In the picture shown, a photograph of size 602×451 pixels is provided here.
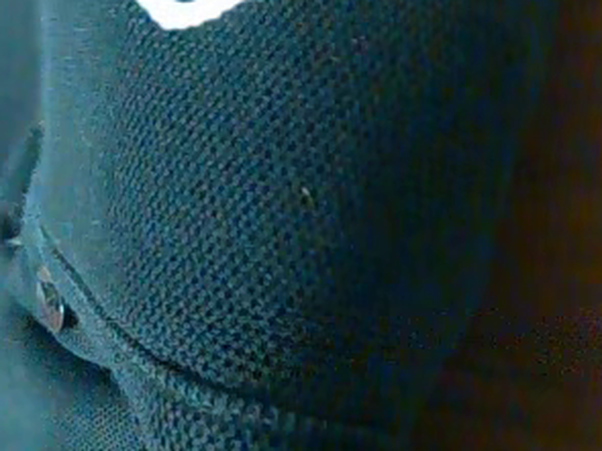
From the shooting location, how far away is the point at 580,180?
0.11 meters

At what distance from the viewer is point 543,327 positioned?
0.11 m

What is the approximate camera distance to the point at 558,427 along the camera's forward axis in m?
0.10

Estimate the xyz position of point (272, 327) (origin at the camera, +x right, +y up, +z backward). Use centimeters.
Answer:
(-0.3, -1.2, -7.7)

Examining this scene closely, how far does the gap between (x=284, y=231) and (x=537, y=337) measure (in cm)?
5.3

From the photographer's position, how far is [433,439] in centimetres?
12.0

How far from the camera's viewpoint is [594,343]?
10.3 centimetres

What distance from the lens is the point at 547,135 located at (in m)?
0.11

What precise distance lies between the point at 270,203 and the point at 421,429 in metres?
0.06

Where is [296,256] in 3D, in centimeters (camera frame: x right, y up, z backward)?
(-0.1, -0.4, -7.9)

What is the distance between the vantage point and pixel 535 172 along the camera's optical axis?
0.11m

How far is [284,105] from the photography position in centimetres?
8.0

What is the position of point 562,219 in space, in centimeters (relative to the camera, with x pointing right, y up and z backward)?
(4.2, 0.1, -10.8)

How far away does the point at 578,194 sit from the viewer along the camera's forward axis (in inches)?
4.20
